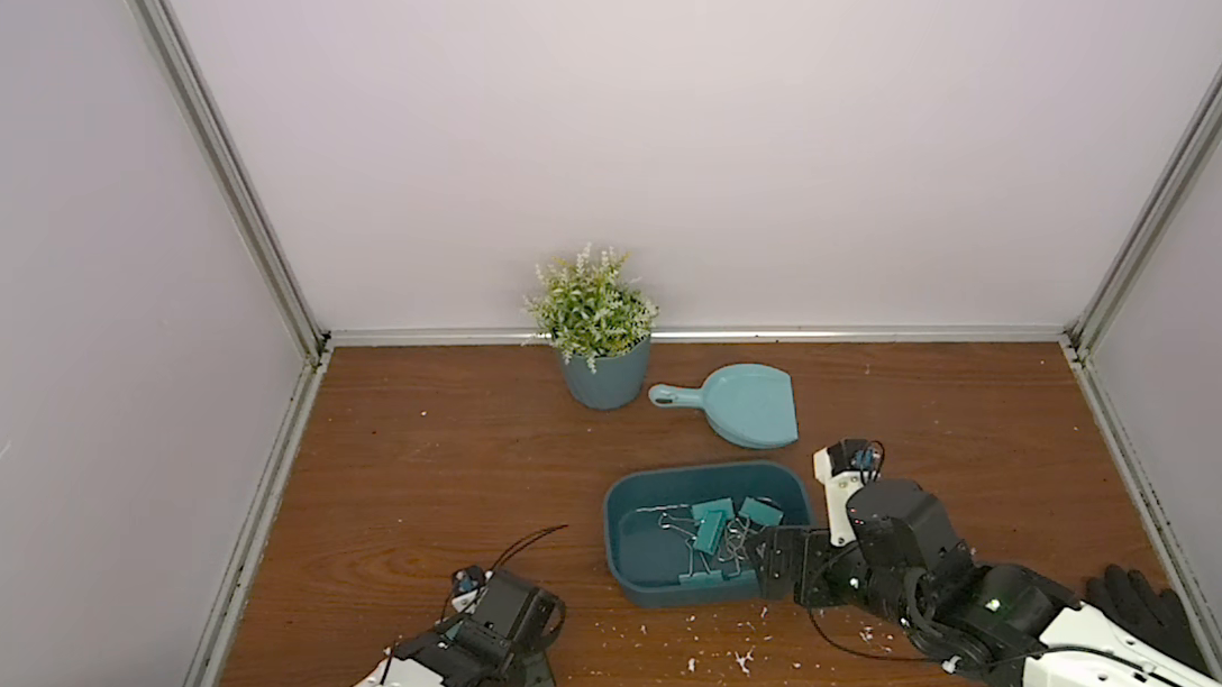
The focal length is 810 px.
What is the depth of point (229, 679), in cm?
92.1
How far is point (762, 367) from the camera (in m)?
1.173
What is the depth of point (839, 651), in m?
0.619
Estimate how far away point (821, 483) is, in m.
0.734
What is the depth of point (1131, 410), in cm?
119.2
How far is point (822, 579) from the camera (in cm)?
70.5
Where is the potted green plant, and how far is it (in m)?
(589, 305), 1.029 m
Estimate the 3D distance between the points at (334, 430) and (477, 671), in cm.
61.1
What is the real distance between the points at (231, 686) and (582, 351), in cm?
56.0
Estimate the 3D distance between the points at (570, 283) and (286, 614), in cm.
51.7
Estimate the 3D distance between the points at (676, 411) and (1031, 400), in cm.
52.0
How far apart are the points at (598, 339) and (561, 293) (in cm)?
7.4
